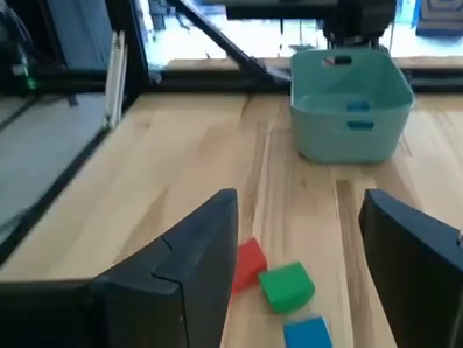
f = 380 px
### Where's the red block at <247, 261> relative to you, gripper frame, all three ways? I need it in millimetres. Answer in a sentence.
The end effector reaches the red block at <247, 261> with its fingertips after moving 28 millimetres to the left, 154 millimetres down and 170 millimetres forward.

